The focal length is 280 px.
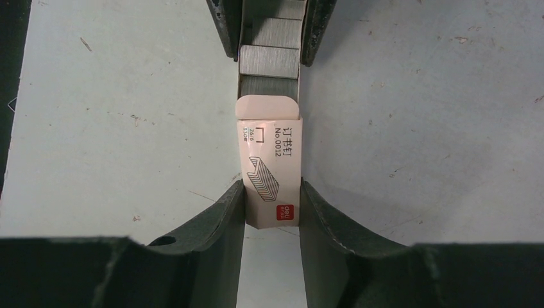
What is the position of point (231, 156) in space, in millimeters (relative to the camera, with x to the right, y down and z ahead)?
(-22, 1, 147)

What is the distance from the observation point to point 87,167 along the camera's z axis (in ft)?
0.481

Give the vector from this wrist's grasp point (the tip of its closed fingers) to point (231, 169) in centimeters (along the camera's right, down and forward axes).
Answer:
(-2.2, -0.8, 0.0)

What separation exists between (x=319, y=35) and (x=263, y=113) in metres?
0.039

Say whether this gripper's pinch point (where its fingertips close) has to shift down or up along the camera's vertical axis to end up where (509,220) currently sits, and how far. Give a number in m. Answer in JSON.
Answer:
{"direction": "down", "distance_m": 0.023}

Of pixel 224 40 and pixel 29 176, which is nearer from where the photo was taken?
pixel 224 40

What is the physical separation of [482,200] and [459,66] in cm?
8.0

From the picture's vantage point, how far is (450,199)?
159mm

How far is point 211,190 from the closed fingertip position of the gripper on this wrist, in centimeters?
3.3

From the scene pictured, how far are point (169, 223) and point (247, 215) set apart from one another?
55 millimetres

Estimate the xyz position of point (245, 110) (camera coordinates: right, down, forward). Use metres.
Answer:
(-0.013, -0.019, 0.122)

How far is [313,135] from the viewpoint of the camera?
0.475 feet

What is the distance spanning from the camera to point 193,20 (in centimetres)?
12.6

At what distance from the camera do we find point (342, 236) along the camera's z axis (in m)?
0.076

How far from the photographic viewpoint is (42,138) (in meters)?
0.141

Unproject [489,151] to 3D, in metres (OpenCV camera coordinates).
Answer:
(0.118, -0.002, 0.150)

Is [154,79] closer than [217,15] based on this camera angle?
No

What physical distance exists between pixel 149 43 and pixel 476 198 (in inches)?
7.66

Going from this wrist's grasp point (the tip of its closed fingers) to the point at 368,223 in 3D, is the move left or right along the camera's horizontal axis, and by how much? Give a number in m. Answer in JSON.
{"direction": "right", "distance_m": 0.057}

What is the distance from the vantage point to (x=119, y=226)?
0.158 metres

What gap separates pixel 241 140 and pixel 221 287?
67mm

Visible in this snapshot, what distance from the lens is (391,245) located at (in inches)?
2.77

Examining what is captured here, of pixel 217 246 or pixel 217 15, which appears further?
pixel 217 15

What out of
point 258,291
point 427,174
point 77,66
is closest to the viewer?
point 77,66

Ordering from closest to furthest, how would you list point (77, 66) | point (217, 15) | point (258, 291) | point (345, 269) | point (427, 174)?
point (345, 269) → point (217, 15) → point (77, 66) → point (427, 174) → point (258, 291)

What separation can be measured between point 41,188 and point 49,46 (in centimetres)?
7.6

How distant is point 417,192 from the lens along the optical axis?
0.157 m
